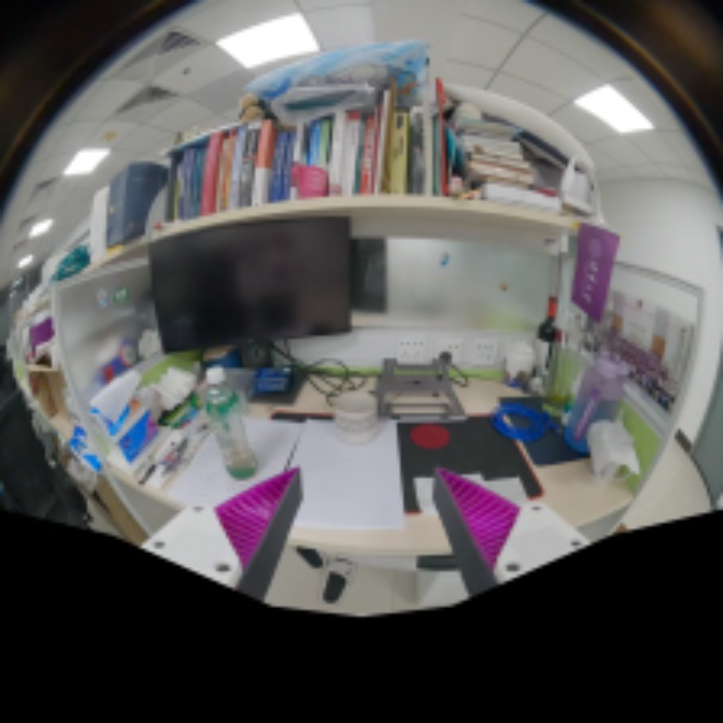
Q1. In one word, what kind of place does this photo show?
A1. Office

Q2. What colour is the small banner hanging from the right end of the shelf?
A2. The banner is purple.

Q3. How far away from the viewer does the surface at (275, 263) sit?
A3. Approximately 66.2 cm.

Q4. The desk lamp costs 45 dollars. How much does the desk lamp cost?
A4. The desk lamp costs 45 dollars.

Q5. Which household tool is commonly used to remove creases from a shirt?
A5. An iron

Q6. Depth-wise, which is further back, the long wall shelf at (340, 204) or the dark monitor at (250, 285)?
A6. the dark monitor

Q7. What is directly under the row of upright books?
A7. A long shelf

